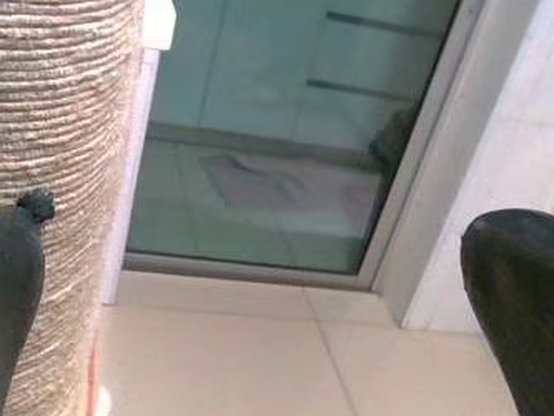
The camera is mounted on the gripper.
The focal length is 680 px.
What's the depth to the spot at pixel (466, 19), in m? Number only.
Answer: 1.132
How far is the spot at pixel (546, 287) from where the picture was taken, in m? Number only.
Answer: 0.084
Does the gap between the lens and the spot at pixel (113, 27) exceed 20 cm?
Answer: nope
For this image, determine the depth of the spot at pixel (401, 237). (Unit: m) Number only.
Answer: 1.353
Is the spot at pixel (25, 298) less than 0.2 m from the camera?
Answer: yep
